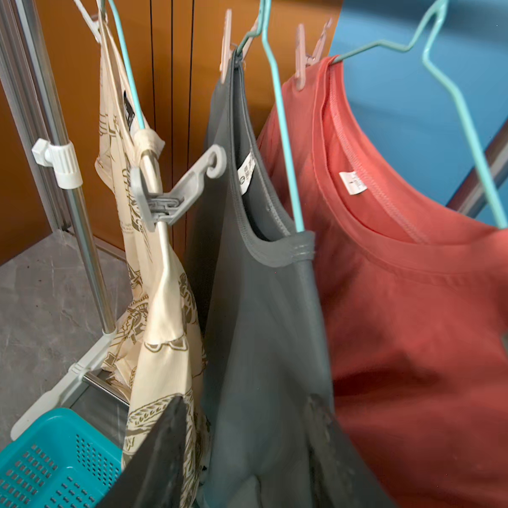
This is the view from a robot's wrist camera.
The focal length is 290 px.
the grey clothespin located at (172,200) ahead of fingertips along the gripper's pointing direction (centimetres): 8.2
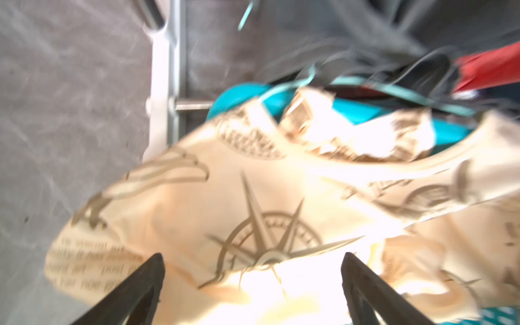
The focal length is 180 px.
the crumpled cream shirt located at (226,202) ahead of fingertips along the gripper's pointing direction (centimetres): 3.4
